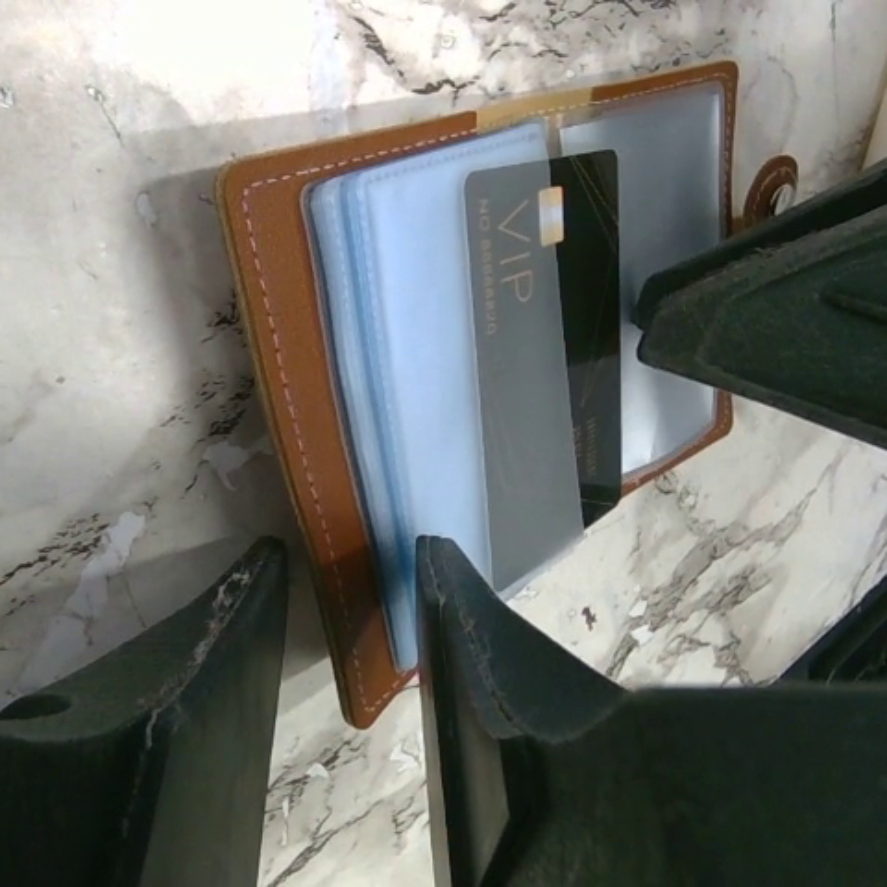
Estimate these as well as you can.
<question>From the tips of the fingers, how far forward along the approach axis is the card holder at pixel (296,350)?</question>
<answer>approximately 0.012 m</answer>
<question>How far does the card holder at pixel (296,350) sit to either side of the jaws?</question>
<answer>left by 0.008 m</answer>
